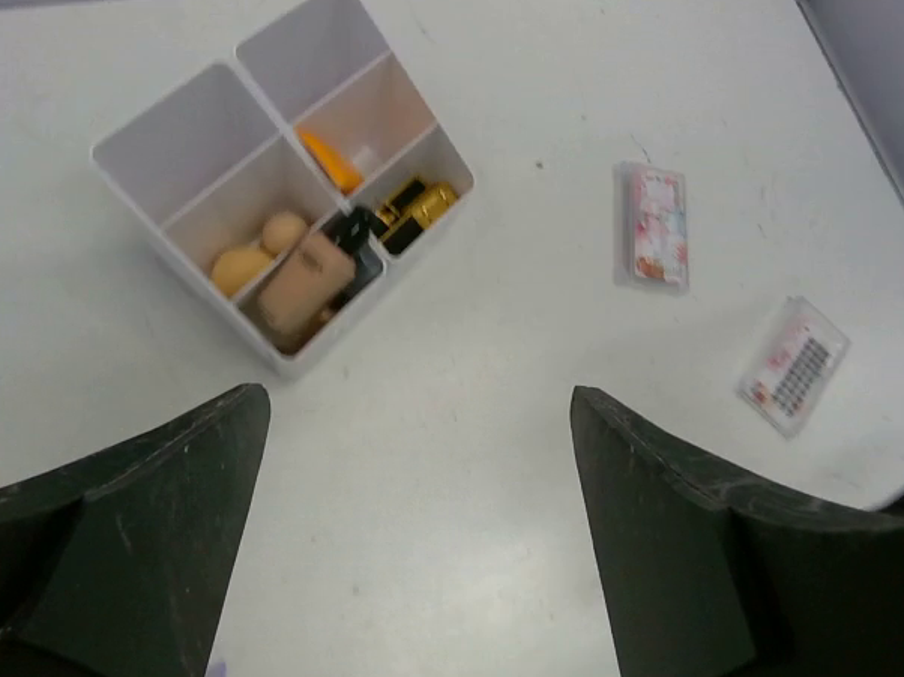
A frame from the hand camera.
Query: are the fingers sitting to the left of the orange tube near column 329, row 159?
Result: No
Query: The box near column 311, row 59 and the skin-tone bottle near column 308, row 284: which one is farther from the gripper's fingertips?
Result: The box
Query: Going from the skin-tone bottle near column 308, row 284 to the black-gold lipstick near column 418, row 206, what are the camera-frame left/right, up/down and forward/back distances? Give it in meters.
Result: 0.062 m to the right / 0.064 m up / 0.084 m forward
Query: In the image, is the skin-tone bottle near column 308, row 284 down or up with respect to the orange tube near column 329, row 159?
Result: Down
